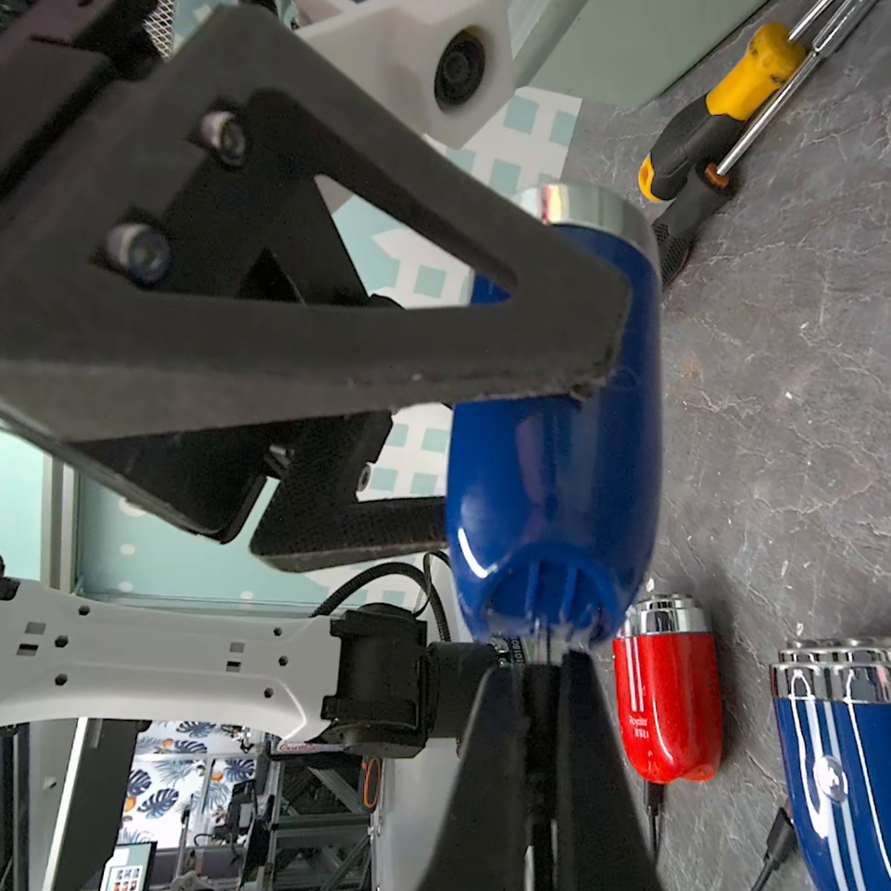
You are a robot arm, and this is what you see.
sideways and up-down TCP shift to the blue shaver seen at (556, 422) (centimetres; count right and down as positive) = 0, -4
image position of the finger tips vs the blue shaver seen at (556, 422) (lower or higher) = lower
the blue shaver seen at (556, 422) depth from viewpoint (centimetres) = 9
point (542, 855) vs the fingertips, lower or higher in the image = lower
